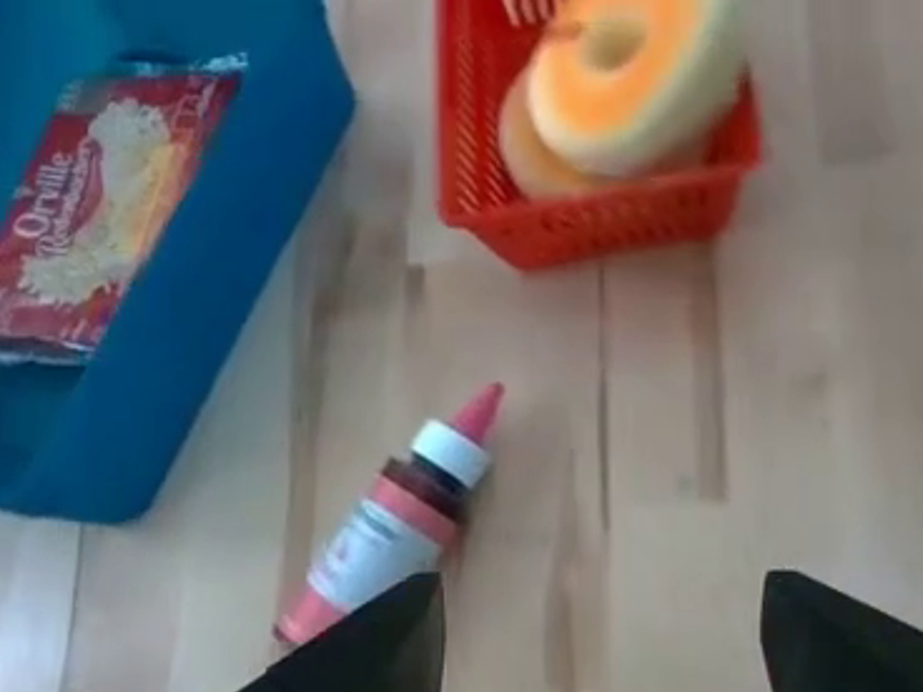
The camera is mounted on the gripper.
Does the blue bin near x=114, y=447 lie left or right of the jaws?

Left.

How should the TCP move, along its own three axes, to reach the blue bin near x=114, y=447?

6.9 in to the left, 1.9 in down, 7.9 in forward.

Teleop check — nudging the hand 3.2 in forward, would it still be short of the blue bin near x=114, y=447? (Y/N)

Y.

